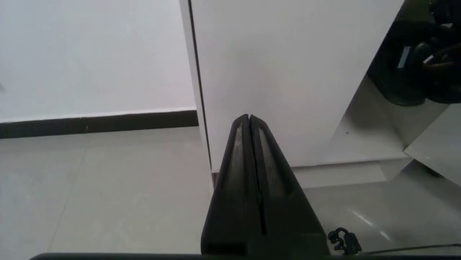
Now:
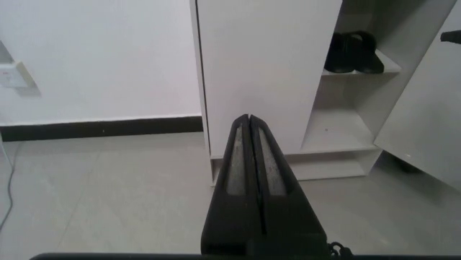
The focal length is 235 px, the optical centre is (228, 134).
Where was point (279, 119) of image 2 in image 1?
[297, 132]
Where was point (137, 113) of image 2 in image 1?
[123, 107]
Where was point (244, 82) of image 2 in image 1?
[254, 91]
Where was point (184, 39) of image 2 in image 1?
[174, 19]
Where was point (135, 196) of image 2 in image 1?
[125, 208]
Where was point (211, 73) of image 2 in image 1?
[208, 81]
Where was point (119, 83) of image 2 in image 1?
[98, 74]
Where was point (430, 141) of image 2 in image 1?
out of view
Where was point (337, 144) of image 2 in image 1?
[361, 151]
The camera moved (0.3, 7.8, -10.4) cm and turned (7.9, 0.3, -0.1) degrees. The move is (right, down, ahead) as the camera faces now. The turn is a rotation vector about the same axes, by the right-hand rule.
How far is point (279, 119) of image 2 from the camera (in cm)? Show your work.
In image 1: (297, 132)
Lens distortion: small
Without the rotation = (297, 132) rotated by (-7.9, -0.3, 0.1) degrees = (296, 165)
Disparity in y = 165 - 119 = 46 px
Pixels from centre = 165 - 134 = 31 px
Depth = (focal length * move down - pixels from centre * move ahead) / disparity = (235 * 7.8 - 31 * (-10.4)) / 46 = (1833 - (-322.4)) / 46 = 2155.4 / 46 = 46.9 cm
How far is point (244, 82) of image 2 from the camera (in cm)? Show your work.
In image 1: (254, 91)
Lens distortion: small
Without the rotation = (254, 91) rotated by (-7.9, -0.3, 0.1) degrees = (252, 124)
Disparity in y = 124 - 82 = 42 px
Pixels from centre = 124 - 134 = -10 px
Depth = (focal length * move down - pixels from centre * move ahead) / disparity = (235 * 7.8 - (-10) * (-10.4)) / 42 = (1833 - 104) / 42 = 1729 / 42 = 41.2 cm
